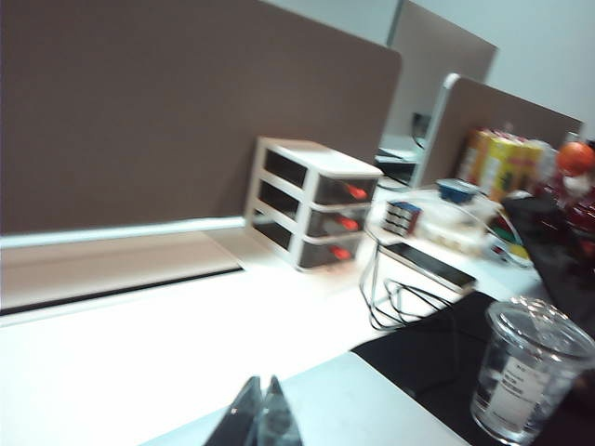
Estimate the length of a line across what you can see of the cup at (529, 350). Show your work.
Actual size ≈ 12.6 cm
Opposite edges: (474, 418), (561, 312)
Size in pixels = √((561 - 474)² + (418 - 312)²) = 137 px
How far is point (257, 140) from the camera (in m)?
0.656
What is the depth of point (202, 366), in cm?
38.8
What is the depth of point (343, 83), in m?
0.728
